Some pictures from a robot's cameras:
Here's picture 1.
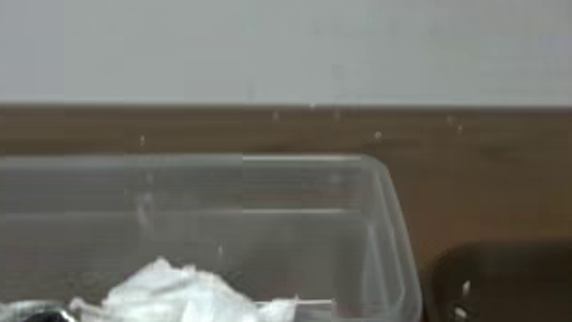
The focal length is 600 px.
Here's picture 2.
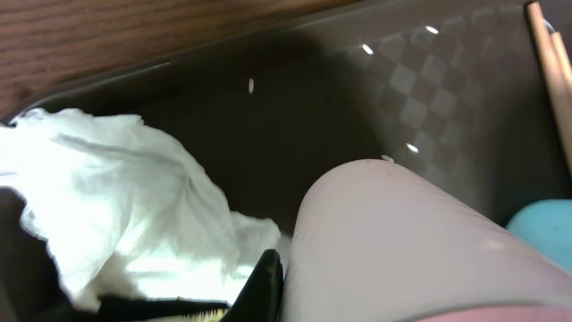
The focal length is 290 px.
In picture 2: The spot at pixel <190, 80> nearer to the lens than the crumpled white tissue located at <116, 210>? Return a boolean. False
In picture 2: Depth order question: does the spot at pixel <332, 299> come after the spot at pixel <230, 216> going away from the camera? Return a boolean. False
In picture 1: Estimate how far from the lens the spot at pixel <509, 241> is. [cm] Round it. Roughly 42 centimeters.
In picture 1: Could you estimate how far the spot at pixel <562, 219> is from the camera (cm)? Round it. Roughly 44 centimeters.
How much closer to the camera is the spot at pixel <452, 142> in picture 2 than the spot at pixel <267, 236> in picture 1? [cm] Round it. 20 centimeters.
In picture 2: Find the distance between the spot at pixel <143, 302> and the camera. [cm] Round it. Roughly 12 centimeters.
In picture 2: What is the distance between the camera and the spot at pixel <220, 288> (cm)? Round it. Roughly 11 centimeters.
